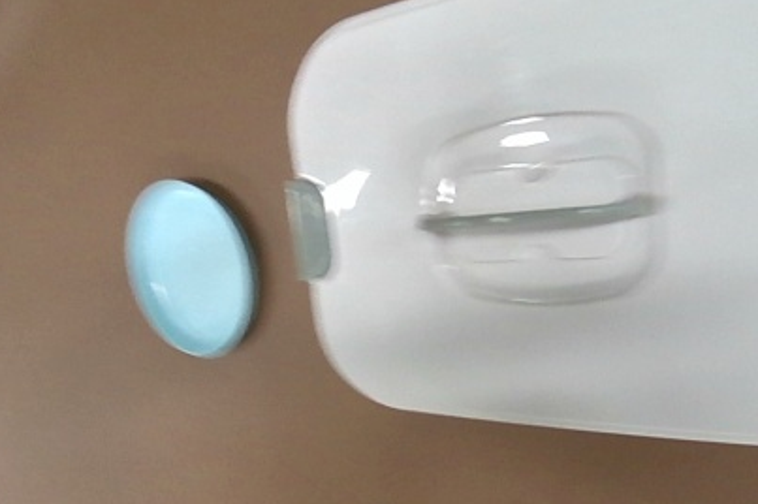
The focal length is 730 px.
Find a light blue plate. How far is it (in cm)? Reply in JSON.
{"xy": [190, 267], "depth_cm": 77.8}
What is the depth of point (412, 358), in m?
0.456
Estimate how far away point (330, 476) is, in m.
0.747
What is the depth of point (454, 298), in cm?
42.6
